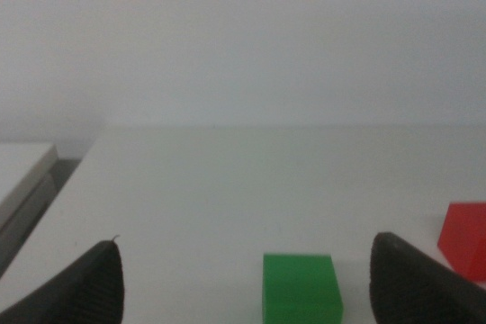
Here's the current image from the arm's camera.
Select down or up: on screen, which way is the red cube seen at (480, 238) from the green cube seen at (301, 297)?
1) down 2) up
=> 2)
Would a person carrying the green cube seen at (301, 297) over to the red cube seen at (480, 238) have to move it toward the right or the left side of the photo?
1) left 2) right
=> 2)
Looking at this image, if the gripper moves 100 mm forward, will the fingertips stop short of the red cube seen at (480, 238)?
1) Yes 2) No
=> 1)
